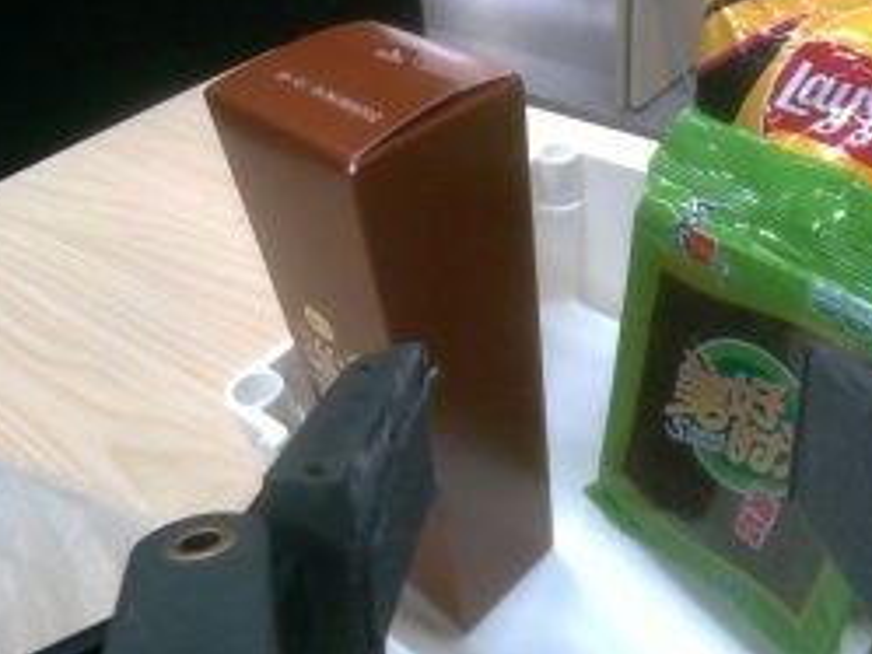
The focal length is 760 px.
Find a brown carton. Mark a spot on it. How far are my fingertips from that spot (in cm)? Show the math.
Where the fingertips would meet: at (606, 396), depth ≈ 11.2 cm
Brown carton: at (369, 120), depth ≈ 15.0 cm
Forward = object depth − fingertip depth = 15.0 − 11.2 = 3.8 cm
Right of the fingertips ≈ -4.4 cm
Down from the fingertips ≈ -5.2 cm
Total distance = √(forward² + right² + down²) = √(3.8² + (-4.4)² + (-5.2)²) = 7.8 cm
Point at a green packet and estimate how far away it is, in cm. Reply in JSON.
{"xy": [786, 257], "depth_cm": 19.9}
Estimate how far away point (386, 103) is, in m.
0.153
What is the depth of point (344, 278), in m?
0.168
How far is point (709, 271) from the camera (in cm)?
21.8
